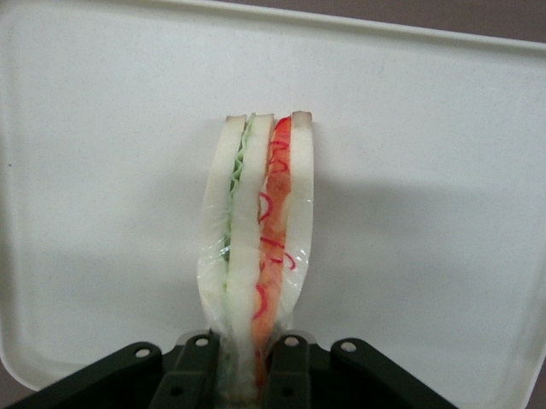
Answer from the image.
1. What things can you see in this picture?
A wrapped sandwich, a pale tray and a dark gripper.
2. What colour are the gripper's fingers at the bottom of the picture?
Black
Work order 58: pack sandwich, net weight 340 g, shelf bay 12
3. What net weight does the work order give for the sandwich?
340 g
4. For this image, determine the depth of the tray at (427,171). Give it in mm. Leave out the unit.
208
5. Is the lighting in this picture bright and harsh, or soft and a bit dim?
Soft and a bit dim
